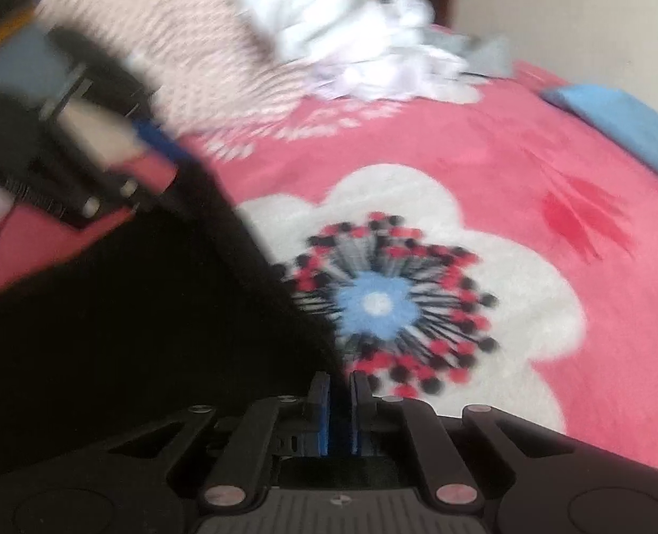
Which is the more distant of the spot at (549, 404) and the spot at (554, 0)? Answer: The spot at (554, 0).
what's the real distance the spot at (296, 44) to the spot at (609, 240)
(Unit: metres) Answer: 0.313 m.
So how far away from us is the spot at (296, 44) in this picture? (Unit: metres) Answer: 0.320 m.
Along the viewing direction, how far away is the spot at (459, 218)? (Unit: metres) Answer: 0.262 m.
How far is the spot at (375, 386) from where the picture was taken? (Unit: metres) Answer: 0.176 m.
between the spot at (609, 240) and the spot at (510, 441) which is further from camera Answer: The spot at (609, 240).
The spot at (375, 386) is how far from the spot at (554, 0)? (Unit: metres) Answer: 1.615 m.
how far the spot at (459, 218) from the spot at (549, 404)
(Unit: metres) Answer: 0.142 m.
